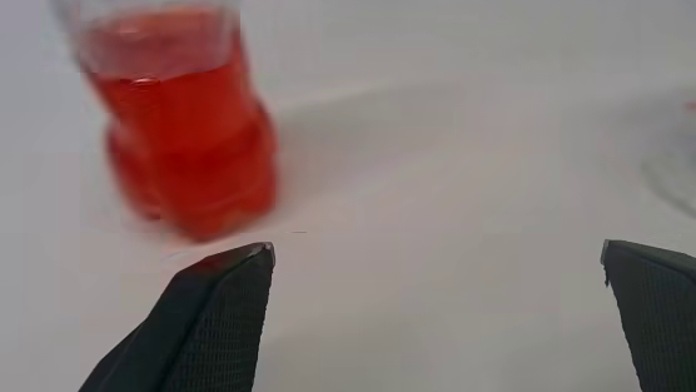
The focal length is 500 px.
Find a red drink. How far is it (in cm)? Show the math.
Pixel: (170, 175)
Edges: (108, 144), (256, 98)
Apparent size = sqrt((256 - 108)**2 + (144 - 98)**2) = 155 px
Actual size ~ 5.5 cm
Distance = focal length * actual size / apparent size = 500 * 5.5 / 155 = 17.7 cm
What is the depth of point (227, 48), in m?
0.161
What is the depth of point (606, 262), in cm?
10.3
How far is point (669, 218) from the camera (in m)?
0.205
